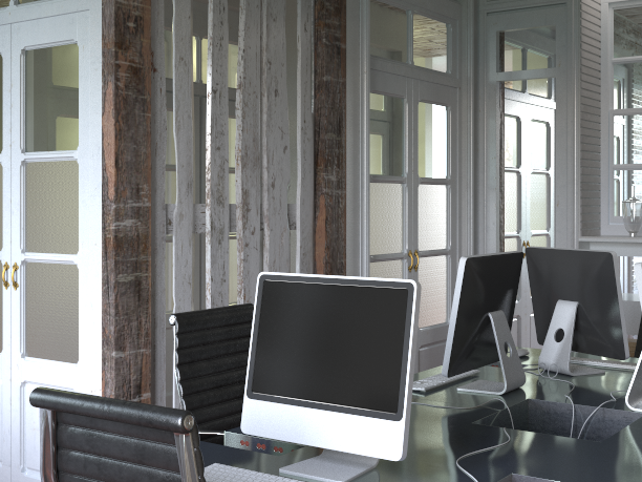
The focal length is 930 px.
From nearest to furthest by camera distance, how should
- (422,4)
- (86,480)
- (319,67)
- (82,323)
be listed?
(86,480), (82,323), (319,67), (422,4)

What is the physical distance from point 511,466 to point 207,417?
1.19 metres

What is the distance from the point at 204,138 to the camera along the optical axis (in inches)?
233

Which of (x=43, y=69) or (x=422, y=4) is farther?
(x=422, y=4)

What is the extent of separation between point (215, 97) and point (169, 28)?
2072 mm

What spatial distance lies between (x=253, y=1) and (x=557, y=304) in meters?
1.79

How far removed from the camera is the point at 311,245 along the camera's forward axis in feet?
14.2

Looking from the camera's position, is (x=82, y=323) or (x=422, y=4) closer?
(x=82, y=323)

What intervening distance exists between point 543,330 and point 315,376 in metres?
1.79

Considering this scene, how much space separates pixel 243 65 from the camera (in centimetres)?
391

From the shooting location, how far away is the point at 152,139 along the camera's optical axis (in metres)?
3.50

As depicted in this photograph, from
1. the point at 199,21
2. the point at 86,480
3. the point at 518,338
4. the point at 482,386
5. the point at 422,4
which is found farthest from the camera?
the point at 518,338

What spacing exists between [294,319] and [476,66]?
3611mm

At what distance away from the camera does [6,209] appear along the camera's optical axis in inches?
162

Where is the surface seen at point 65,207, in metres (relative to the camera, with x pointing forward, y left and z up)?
(3.90, 1.06, 0.14)

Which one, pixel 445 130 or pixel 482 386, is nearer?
pixel 482 386

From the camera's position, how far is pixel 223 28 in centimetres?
381

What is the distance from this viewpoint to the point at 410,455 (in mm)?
2470

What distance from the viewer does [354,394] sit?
2.24 metres

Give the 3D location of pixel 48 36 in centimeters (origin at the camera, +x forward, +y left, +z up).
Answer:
(391, 115, 86)

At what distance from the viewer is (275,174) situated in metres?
4.11

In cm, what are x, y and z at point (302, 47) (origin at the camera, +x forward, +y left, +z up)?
(424, 8, 89)

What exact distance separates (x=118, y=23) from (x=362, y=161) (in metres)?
1.63
